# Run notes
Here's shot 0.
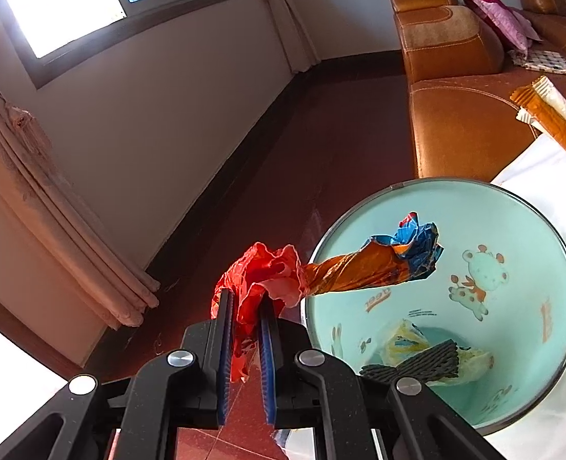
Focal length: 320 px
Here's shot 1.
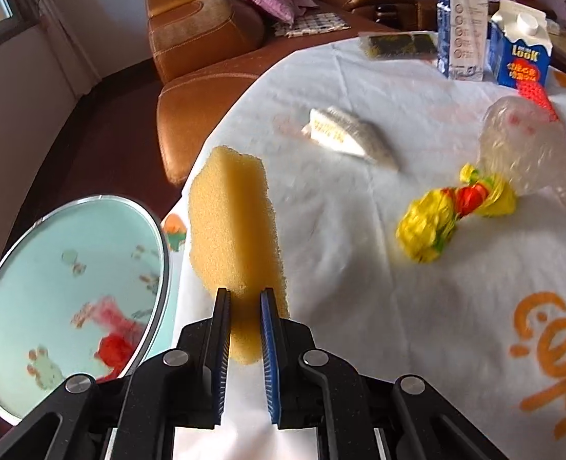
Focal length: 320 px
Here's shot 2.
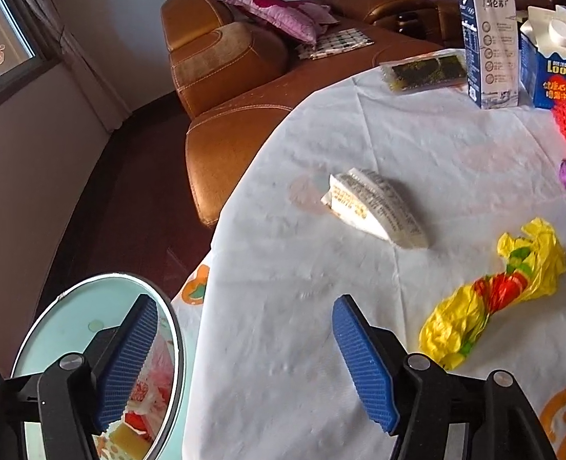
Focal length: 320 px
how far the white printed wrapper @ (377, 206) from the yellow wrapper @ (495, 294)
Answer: 95 mm.
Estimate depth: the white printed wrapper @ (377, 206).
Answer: 201 mm.
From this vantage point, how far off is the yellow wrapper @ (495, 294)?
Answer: 134 mm.
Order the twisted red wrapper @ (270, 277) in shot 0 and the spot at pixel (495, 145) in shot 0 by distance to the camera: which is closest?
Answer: The twisted red wrapper @ (270, 277) in shot 0.
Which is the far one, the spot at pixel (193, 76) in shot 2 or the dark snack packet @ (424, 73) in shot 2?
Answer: The spot at pixel (193, 76) in shot 2.
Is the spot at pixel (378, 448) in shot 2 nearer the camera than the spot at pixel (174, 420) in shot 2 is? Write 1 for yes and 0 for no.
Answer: 1
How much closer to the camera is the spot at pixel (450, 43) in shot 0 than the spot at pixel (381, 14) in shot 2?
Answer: 564 mm.
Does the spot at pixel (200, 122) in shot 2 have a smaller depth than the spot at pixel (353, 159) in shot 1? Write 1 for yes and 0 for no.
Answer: 0
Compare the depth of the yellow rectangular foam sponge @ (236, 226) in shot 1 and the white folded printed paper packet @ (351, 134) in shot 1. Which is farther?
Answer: The white folded printed paper packet.
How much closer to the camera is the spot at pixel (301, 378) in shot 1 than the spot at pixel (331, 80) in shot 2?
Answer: 843 mm.
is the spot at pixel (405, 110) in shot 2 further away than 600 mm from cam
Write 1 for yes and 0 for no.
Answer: 0
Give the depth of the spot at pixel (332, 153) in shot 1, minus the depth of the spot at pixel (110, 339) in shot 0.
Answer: -661 mm.
